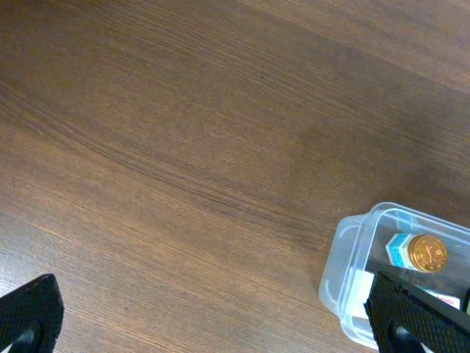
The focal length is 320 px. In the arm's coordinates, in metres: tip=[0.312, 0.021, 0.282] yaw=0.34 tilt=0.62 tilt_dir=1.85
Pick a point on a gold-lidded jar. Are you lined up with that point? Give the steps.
Gold-lidded jar: pixel (428, 254)
Going straight down, the gripper lands at: (206, 243)
Offset right in the image ≈ 0.238 m
Offset up in the image ≈ -0.007 m
Image right, in the arm's axes = (cos(yaw), sin(yaw)) = (cos(0.34), sin(0.34)) = (0.943, 0.333)
Image up, in the arm's axes = (-sin(yaw), cos(yaw)) = (-0.333, 0.943)
Move = offset right × image right + offset up × image up = 0.238 × (0.943, 0.333) + (-0.007) × (-0.333, 0.943) = (0.227, 0.073) m
New position = tip + move = (0.312, 0.021) + (0.227, 0.073) = (0.539, 0.094) m
Length of the move = √(0.227² + 0.073²) = 0.238 m
Lined up (within 0.02 m)? 0.238 ≥ 0.02, so no
